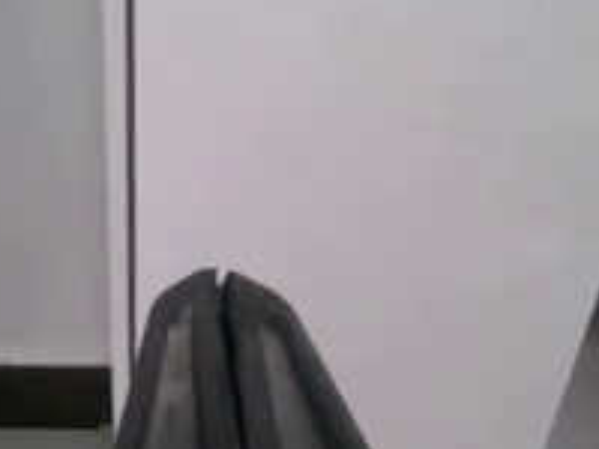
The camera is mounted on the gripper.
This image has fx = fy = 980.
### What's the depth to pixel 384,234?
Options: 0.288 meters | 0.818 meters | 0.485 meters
0.485 meters

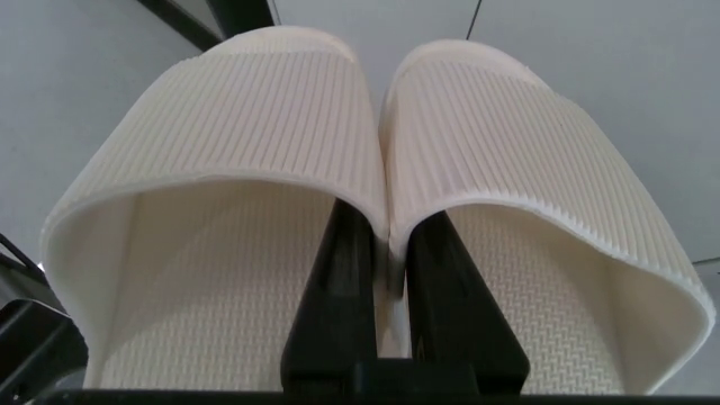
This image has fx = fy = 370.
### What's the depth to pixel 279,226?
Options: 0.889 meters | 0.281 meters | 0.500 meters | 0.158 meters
0.158 meters

